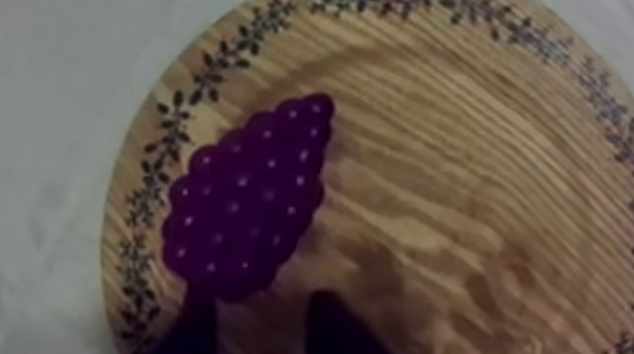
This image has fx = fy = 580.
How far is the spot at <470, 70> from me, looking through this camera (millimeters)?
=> 318
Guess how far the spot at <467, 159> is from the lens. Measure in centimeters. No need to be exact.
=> 31
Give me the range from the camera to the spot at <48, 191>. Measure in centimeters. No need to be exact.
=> 35
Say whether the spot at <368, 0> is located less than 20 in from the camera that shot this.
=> yes
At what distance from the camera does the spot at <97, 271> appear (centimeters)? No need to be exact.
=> 34
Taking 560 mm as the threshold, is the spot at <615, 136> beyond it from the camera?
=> no
